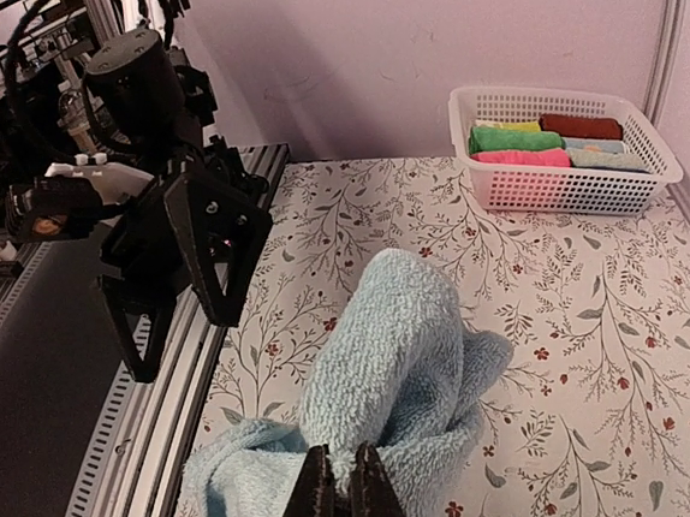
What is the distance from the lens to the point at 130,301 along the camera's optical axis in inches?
9.88

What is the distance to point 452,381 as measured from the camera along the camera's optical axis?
5.02 inches

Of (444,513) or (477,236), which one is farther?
(477,236)

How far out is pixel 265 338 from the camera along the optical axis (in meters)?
0.486

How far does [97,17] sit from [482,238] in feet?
2.669

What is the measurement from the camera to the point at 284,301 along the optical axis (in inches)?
20.55

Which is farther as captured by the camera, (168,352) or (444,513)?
(168,352)

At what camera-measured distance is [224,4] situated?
59.3 cm

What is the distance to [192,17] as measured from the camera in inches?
24.02

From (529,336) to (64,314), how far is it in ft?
2.226

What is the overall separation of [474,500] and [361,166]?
1.809 ft

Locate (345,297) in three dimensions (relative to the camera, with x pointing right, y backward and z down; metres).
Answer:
(0.001, -0.512, 0.049)

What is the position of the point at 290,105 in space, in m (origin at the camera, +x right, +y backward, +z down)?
(-0.103, -0.734, -0.289)

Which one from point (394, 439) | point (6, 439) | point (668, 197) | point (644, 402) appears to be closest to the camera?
point (394, 439)

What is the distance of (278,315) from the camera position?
1.667ft

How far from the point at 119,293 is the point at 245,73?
1.904 feet

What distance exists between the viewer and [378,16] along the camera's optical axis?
59.2 cm

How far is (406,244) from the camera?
56.2cm

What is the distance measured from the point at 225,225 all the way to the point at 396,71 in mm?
560

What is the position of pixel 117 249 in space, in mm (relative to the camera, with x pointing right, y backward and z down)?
(-154, -248, -6)

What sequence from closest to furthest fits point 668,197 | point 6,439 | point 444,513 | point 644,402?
point 444,513 < point 644,402 < point 6,439 < point 668,197

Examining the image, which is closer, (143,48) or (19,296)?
(143,48)

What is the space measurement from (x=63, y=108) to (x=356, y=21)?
0.689 metres
